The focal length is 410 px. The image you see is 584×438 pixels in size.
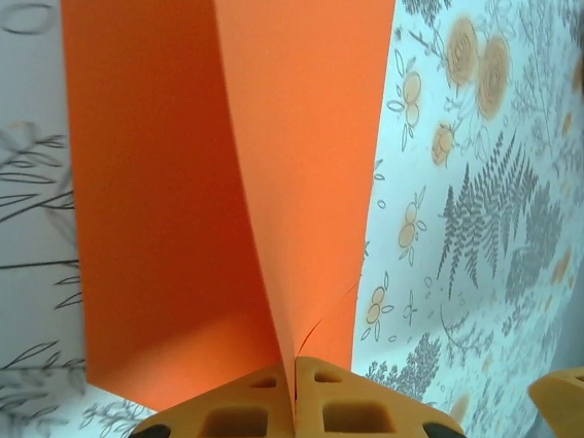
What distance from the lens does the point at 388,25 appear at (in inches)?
5.37

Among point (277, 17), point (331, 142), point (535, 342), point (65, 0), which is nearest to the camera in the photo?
point (65, 0)

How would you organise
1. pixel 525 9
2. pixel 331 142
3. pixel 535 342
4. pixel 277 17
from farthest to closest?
pixel 535 342, pixel 525 9, pixel 331 142, pixel 277 17

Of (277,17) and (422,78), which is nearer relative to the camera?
(277,17)

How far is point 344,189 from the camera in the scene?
13.5 cm

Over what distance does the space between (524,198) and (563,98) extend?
8.8 cm

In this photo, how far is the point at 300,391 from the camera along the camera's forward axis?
0.243ft

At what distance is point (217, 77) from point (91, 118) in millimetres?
27

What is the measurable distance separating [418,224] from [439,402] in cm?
14.6

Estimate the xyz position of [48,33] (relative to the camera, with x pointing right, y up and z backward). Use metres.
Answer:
(-0.042, 0.032, -0.070)

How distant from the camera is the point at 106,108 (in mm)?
77

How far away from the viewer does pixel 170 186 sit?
0.09m

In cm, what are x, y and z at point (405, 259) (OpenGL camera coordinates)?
(5.1, -1.8, -18.2)

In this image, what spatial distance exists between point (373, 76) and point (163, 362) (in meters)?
0.11

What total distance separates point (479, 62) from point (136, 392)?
19.6 centimetres

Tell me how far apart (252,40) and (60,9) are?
0.126ft

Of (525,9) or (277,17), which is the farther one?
(525,9)

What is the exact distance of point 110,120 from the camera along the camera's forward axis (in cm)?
7.8

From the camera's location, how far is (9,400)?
3.03 inches

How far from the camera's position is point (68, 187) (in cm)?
7.7

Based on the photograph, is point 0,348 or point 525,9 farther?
point 525,9

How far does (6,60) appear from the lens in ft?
0.22

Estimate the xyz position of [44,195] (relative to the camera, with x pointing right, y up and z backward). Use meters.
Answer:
(-0.046, 0.004, -0.074)
